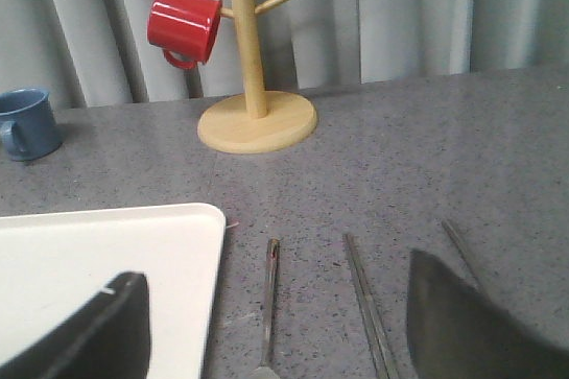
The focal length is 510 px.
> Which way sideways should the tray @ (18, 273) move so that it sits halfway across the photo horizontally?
right
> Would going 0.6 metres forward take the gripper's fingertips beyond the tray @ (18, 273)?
yep
